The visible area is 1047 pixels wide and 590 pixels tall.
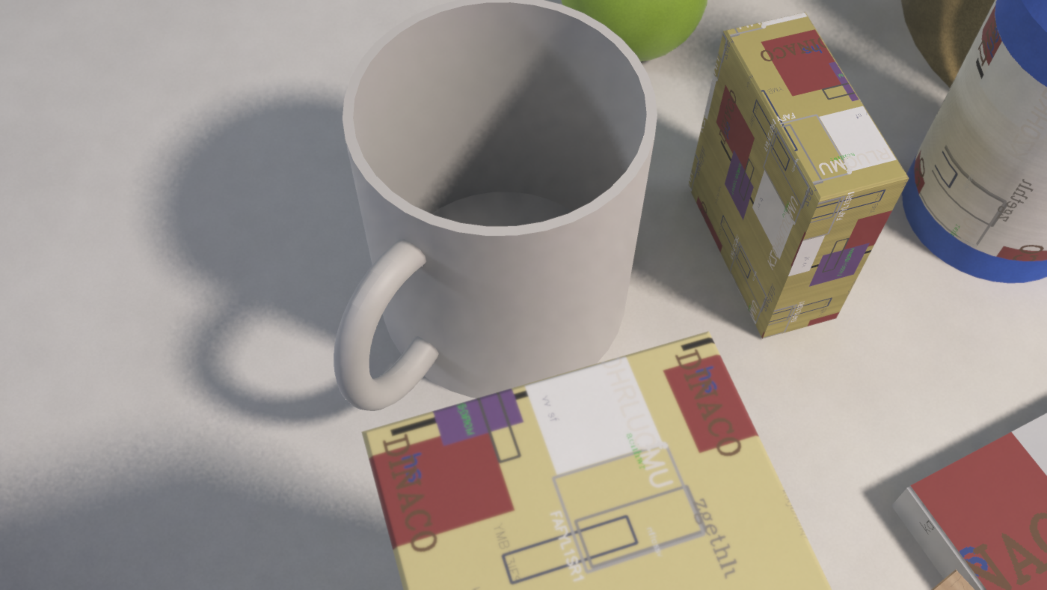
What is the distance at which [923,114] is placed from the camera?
1.417 ft

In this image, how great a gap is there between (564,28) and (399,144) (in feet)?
0.223

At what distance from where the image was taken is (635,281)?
389 mm

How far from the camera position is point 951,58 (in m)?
0.431

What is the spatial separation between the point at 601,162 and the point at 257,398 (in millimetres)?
144

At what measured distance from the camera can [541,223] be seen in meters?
0.281

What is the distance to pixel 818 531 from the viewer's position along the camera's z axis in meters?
0.341

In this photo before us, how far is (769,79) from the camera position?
1.080 feet

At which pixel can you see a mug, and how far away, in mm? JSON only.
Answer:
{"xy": [492, 158], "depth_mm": 388}

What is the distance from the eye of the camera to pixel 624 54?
0.312 meters

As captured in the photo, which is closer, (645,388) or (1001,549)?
(645,388)

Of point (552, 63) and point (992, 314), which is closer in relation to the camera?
point (552, 63)

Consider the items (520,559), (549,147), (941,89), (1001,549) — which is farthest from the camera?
(941,89)

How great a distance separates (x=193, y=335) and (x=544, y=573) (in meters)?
0.247

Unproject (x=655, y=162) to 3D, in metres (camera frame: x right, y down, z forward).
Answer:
(0.052, -0.052, 0.418)

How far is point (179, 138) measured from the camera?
423mm

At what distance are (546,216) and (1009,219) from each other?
16.2 cm

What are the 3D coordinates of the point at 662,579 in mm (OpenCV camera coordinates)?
(21, 44, 163)
